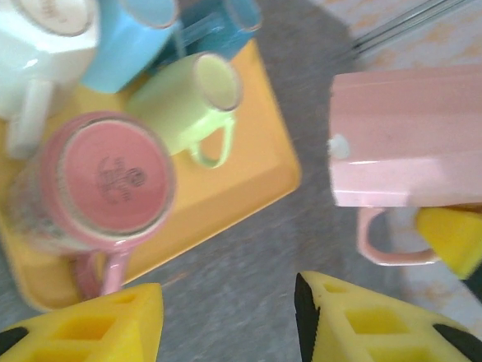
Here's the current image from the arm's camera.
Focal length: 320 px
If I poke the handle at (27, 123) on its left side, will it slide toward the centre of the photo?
Yes.

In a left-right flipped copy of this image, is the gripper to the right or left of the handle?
Left.

